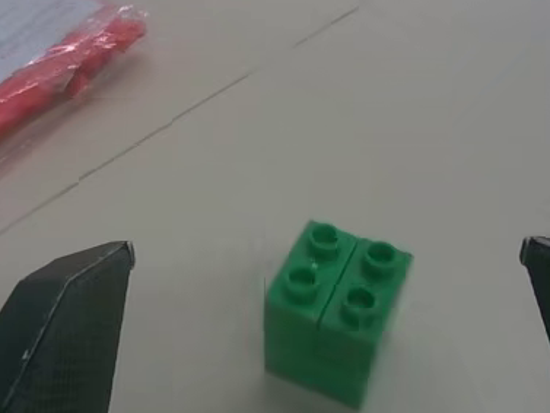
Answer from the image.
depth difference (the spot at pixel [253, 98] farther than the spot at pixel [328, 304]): 4.1 inches
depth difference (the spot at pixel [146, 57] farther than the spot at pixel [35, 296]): 7.7 inches
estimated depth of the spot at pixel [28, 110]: 8.9 inches
